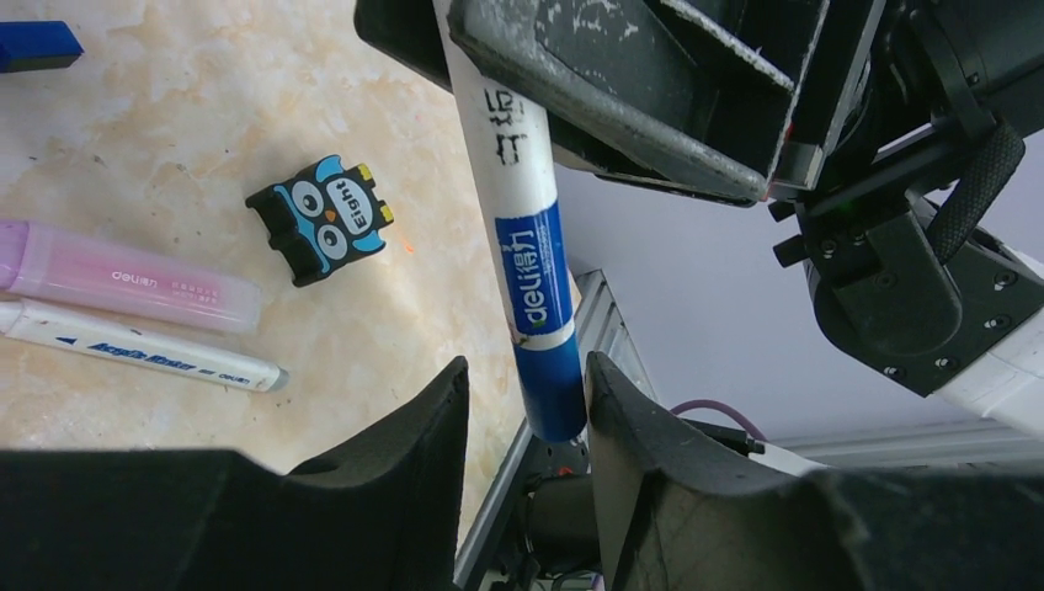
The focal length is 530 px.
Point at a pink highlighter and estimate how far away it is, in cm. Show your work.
Location: (67, 267)
Edge pixels: (121, 312), (133, 249)
Size in pixels = √((133 - 121)² + (312 - 249)²) = 64 px
Actual size ≈ 2.2 cm
Distance = focal length × actual size / size in pixels = 530 × 2.2 / 64 = 18.2 cm
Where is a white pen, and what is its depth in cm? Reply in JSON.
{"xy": [37, 323], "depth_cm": 16.2}
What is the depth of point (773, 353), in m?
0.60
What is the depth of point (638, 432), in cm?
8.9
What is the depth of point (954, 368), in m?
0.20
